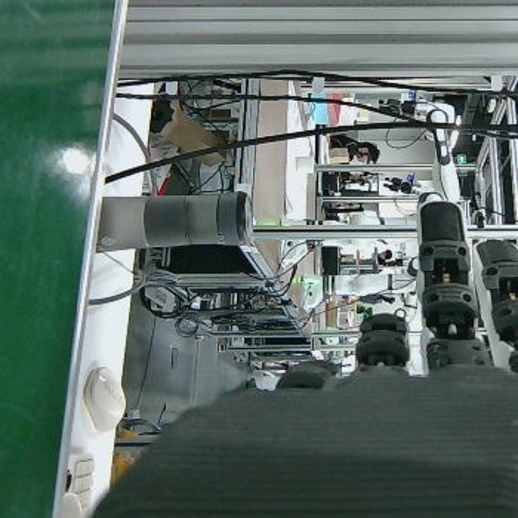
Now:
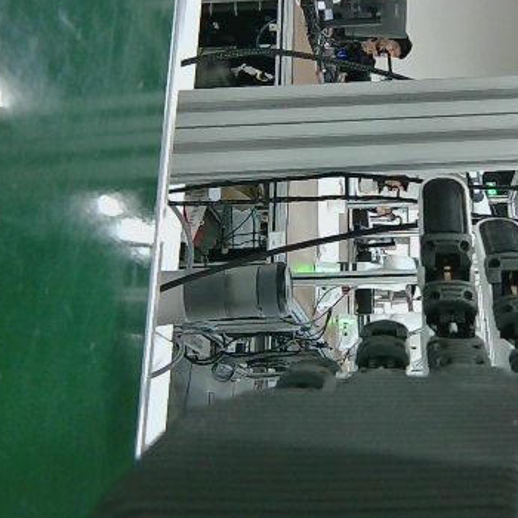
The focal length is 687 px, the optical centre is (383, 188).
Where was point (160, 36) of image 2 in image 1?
out of view
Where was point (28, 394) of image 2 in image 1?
out of view
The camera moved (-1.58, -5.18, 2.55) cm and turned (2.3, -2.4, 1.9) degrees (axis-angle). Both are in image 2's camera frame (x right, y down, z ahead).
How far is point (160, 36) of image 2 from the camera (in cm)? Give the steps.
Same point in image 1: out of view, so can't triangulate
Depth ≈ 30.9 cm
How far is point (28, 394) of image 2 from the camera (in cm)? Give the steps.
Same point in image 1: out of view, so can't triangulate
Depth ≈ 18.1 cm
